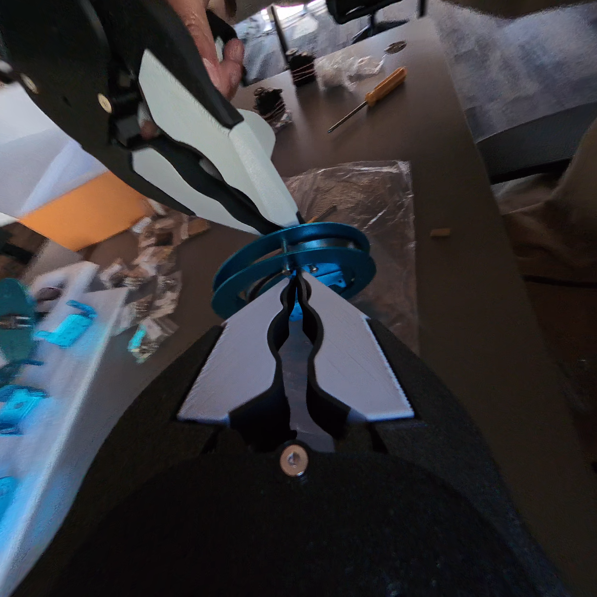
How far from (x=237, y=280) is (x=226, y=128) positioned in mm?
74

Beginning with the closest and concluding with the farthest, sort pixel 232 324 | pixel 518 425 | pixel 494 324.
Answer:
pixel 232 324, pixel 518 425, pixel 494 324

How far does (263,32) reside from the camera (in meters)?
3.060

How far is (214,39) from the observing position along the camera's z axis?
0.163 meters

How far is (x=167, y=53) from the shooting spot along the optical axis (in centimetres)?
9.7

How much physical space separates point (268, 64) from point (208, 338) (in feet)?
11.456

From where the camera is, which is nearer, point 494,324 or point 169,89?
point 169,89

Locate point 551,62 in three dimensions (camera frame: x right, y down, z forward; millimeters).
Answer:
(1326, -1237, 1313)

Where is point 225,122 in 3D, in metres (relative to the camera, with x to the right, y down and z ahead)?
(-0.032, -0.077, 0.109)

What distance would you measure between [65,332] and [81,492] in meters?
0.364

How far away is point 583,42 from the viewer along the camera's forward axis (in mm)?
1302

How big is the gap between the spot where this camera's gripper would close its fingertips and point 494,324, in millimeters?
156

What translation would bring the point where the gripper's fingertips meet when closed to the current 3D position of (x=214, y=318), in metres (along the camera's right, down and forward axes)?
(-0.093, 0.037, 0.124)

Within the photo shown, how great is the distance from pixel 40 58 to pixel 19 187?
51.5cm

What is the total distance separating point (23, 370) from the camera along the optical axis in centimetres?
33.2

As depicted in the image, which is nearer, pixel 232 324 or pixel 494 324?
pixel 232 324

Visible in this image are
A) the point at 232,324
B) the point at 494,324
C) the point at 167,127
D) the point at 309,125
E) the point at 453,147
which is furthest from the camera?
the point at 309,125

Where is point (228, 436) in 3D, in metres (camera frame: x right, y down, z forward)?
(-0.017, 0.032, 0.059)

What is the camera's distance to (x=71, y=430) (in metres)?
0.267

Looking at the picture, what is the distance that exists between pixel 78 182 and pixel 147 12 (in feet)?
1.544

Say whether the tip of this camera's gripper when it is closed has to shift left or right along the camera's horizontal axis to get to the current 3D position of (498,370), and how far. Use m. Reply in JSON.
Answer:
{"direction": "right", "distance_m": 0.140}

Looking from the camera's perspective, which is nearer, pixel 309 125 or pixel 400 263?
pixel 400 263

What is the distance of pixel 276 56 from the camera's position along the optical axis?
2.596 metres

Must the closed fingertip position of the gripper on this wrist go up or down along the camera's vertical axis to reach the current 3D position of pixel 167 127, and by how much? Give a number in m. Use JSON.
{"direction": "up", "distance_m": 0.067}

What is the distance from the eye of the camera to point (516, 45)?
1471 millimetres

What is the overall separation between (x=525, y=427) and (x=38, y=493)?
41.5cm

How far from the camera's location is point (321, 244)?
0.457 feet
